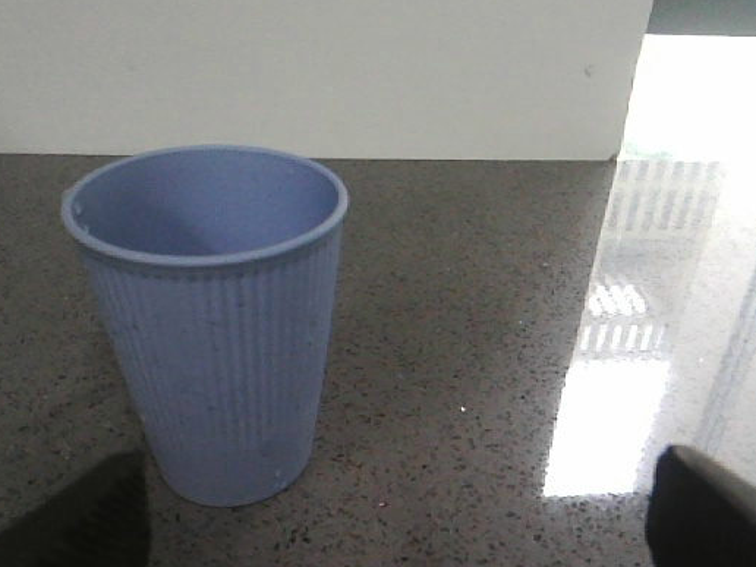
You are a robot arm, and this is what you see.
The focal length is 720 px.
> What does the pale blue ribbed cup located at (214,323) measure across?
About 71 millimetres.
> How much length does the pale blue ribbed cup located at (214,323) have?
About 122 millimetres.
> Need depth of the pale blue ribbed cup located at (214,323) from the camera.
About 200 millimetres.
